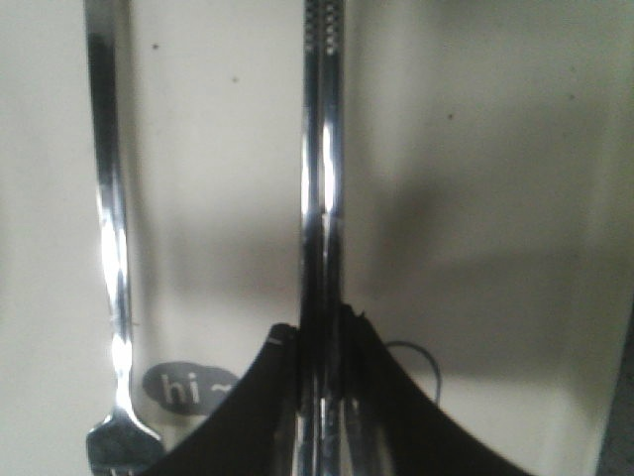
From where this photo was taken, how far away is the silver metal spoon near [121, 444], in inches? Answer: 5.5
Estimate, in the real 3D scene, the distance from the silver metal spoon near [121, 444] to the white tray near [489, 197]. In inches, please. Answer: 4.8
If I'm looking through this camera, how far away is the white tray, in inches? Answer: 4.9
